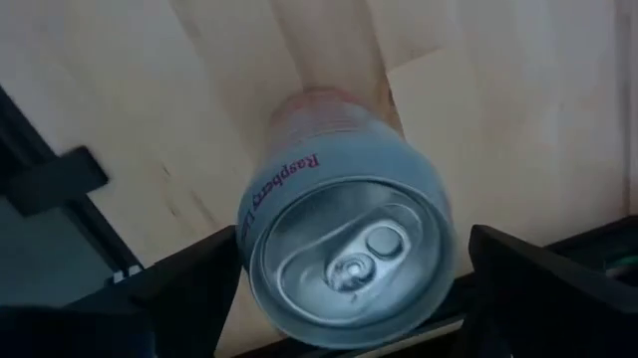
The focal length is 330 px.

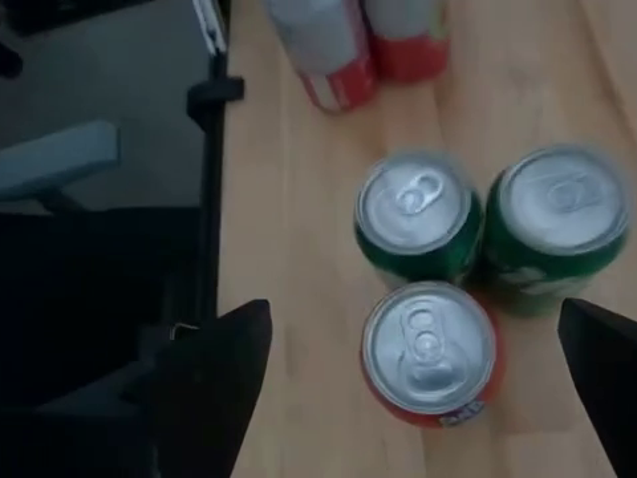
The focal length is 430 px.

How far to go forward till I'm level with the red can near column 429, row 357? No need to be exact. 6 cm
